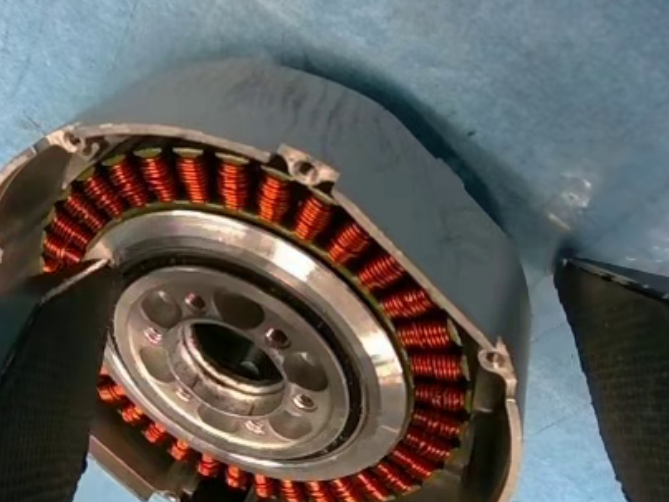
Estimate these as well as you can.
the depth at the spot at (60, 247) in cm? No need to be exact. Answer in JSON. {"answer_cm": 11}
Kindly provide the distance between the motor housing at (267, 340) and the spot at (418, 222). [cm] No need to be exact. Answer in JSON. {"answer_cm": 3}
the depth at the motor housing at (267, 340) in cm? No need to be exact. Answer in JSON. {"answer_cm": 10}
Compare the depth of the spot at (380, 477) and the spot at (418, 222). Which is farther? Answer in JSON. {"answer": "spot at (380, 477)"}
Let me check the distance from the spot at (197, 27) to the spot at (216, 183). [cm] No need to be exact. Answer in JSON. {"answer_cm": 3}
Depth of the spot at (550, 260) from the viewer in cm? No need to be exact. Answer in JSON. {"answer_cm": 11}
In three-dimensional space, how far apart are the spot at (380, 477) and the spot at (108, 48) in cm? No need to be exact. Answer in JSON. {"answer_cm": 9}
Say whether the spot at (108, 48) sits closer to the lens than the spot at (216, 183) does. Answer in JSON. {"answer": false}
